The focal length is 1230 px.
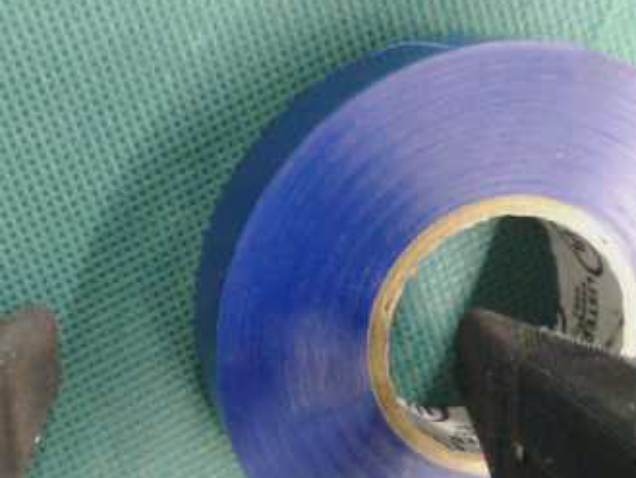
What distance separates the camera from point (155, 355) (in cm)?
16.5

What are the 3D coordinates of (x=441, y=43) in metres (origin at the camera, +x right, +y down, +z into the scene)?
(0.015, -0.024, 0.157)

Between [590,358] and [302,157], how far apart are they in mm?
40

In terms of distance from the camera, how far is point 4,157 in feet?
0.504

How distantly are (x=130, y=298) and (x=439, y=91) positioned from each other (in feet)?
0.159

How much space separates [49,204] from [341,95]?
0.040 meters

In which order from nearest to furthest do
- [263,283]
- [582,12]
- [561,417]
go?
[561,417] → [263,283] → [582,12]

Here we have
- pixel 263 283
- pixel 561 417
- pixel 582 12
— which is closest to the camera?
pixel 561 417

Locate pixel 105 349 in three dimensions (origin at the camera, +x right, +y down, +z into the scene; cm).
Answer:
(-2.8, 1.5, 16.3)

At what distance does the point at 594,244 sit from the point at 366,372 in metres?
0.033

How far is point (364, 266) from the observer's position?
0.151 metres

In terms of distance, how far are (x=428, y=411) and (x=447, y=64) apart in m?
0.051

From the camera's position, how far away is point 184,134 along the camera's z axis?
16.0 centimetres

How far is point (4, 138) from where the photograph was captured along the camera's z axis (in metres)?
0.153

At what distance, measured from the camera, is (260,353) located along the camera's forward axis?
0.491 ft

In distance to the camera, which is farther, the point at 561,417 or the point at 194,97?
the point at 194,97

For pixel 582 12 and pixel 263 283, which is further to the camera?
pixel 582 12

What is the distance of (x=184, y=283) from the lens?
16.4cm

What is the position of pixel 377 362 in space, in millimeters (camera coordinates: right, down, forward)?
(7, 15, 154)

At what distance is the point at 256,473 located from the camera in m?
0.153

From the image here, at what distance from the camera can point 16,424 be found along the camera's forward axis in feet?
0.506

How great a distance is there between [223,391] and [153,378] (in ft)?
0.064

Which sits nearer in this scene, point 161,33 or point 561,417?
point 561,417
